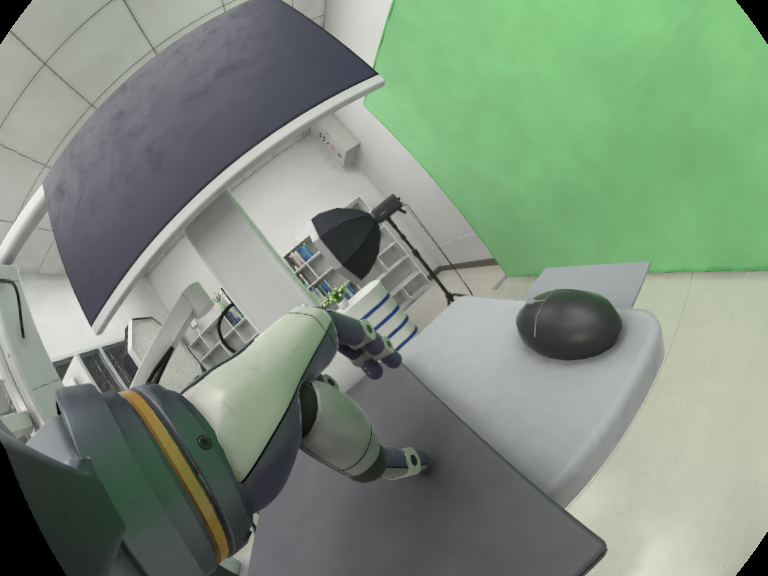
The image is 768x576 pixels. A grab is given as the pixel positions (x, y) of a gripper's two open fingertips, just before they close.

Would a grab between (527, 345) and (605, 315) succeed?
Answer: No

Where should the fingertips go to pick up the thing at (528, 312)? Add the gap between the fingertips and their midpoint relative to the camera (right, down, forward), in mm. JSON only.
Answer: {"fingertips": [[565, 375], [613, 293]], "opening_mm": 83, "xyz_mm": [152, 31, 156]}

